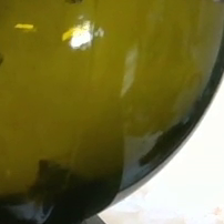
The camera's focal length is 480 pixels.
Question: Report the depth value at the wine bottle at (7, 71).
1) 0.06 metres 2) 0.30 metres 3) 0.14 metres
Answer: 1

Question: Not the pixel distance, the real one: how far is the point at (142, 21) from the point at (74, 16)? Round it.
Answer: 0.01 metres.

Question: Report the depth value at the point at (142, 21).
1) 0.03 metres 2) 0.07 metres
Answer: 2

